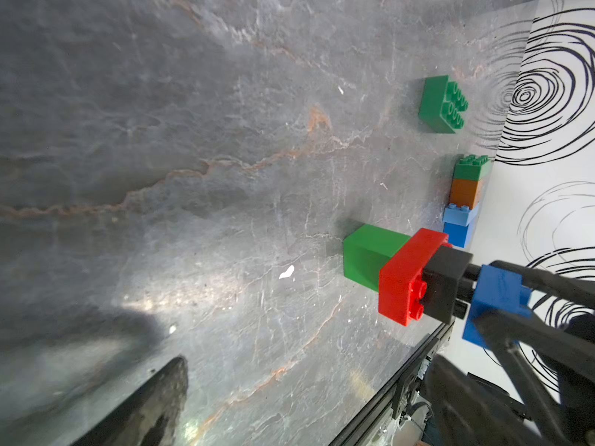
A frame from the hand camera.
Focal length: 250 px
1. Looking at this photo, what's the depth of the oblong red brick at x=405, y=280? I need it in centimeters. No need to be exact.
Depth: 14 centimeters.
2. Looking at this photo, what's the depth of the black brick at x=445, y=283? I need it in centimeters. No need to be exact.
Depth: 14 centimeters.
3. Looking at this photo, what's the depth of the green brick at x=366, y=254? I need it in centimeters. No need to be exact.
Depth: 17 centimeters.
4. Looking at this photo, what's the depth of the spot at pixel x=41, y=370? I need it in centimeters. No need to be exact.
Depth: 8 centimeters.
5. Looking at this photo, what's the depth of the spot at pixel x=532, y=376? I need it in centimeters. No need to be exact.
Depth: 12 centimeters.
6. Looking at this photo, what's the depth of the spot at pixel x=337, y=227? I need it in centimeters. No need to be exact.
Depth: 17 centimeters.
